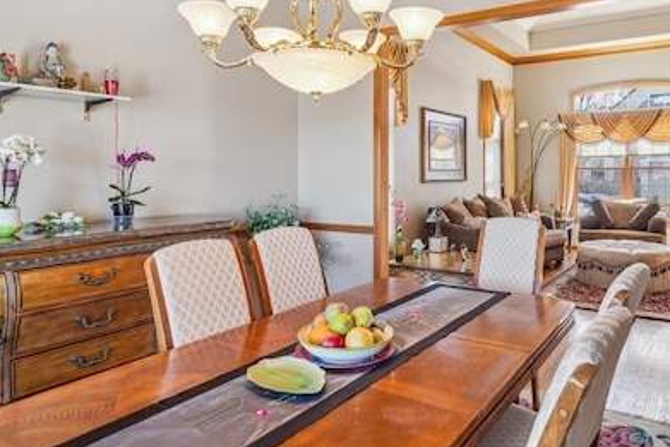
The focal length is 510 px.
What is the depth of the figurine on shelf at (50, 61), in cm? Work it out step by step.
Endpoints: (55, 42), (47, 84)
Real size: about 21.5 cm
Apparent size = sqrt((55 - 47)^2 + (84 - 42)^2) = 43 px
Distance from the camera = focal length * real size / apparent size = 510 * 21.5 / 43 = 255.0 cm
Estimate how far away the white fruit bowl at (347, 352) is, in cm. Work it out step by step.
Endpoints: (297, 346), (392, 344)
Real size: about 28.0 cm
Apparent size = sqrt((392 - 297)^2 + (346 - 344)^2) = 95 px
Distance from the camera = focal length * real size / apparent size = 510 * 28.0 / 95 = 150.3 cm
